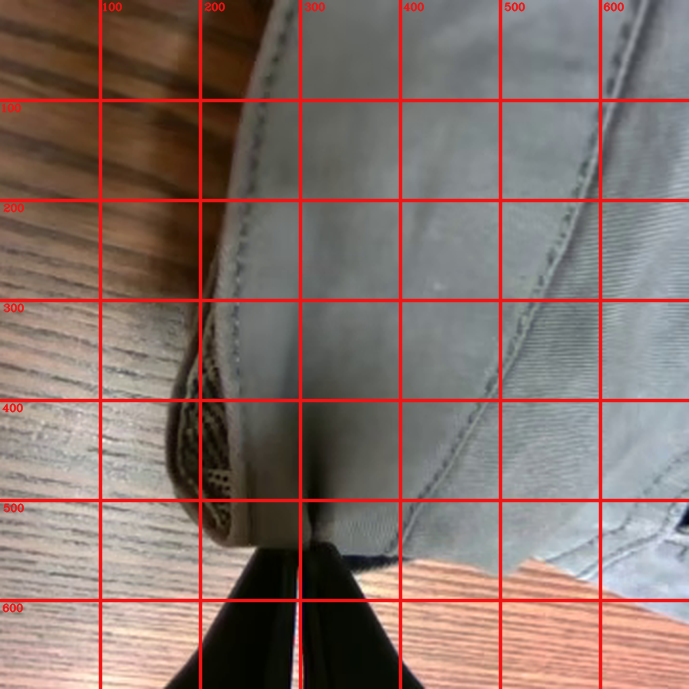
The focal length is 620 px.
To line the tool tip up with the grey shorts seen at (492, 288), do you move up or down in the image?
up
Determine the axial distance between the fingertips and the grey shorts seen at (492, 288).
approx. 3.2 centimeters
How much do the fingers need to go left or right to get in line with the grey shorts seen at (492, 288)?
right 3.4 centimeters
